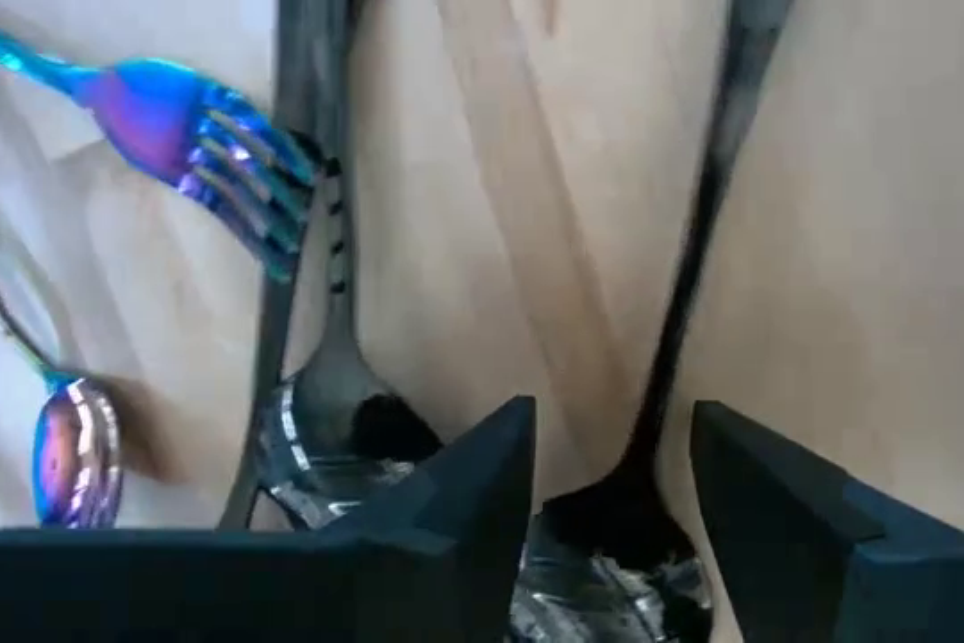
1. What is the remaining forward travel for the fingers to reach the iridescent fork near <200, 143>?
about 0.031 m
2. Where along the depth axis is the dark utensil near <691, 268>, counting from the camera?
about 0.111 m
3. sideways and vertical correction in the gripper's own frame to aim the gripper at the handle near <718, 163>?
0.019 m to the right and 0.047 m up
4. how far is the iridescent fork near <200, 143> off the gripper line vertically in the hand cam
0.050 m up
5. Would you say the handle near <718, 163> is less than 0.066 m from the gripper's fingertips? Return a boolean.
true
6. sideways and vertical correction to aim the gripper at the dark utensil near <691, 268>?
0.015 m to the right and 0.028 m up
